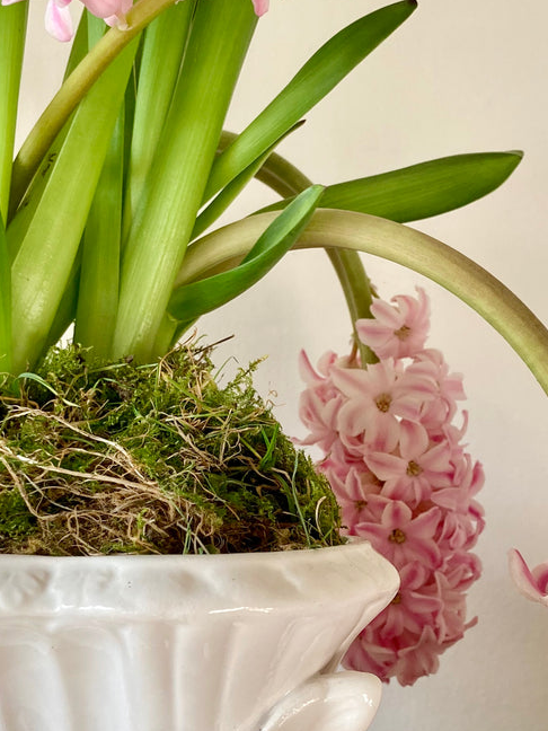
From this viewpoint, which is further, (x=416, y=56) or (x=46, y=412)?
(x=416, y=56)

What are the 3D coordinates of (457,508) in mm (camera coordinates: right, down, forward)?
(104, 81, 666)

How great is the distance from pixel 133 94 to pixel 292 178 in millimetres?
105

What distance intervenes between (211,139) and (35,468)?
7.2 inches

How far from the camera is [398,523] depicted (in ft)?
2.14

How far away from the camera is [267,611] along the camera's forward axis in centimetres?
42

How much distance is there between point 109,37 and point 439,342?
581mm

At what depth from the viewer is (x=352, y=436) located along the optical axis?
66 centimetres

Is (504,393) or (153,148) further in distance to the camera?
(504,393)

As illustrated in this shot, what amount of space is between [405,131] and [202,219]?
0.47 m

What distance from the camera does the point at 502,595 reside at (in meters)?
1.00

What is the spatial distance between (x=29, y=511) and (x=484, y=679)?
2.17ft

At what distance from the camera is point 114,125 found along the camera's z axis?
53 cm

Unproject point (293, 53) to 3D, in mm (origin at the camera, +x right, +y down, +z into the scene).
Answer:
(17, -262, 1009)

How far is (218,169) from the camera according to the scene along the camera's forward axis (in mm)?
575

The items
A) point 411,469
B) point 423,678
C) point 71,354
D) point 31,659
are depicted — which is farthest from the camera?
point 423,678

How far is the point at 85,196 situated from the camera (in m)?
0.52

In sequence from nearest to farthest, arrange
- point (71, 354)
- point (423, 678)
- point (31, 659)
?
point (31, 659), point (71, 354), point (423, 678)

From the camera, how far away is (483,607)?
1001 millimetres

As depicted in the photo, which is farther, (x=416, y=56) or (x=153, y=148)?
(x=416, y=56)

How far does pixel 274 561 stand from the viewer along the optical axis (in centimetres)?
43

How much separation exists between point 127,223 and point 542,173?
55cm

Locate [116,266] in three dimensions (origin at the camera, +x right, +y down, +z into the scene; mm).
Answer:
(-73, -45, 549)
